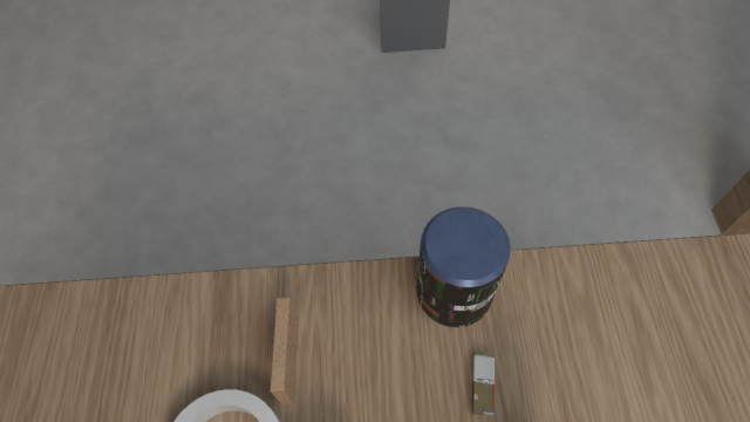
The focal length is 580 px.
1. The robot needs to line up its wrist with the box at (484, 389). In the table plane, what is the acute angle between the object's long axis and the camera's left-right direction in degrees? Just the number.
84
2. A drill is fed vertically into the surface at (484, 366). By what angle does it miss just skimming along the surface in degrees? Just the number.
90
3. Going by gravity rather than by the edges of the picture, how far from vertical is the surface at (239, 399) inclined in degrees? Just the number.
89
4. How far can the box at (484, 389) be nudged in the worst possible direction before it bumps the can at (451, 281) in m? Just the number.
0.027
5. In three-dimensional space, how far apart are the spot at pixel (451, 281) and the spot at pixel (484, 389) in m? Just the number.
0.121
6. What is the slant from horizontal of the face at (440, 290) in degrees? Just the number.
90
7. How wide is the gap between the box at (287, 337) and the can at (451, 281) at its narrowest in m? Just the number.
0.117
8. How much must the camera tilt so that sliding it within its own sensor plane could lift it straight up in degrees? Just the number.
60
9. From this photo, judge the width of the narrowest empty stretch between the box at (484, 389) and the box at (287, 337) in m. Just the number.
0.159
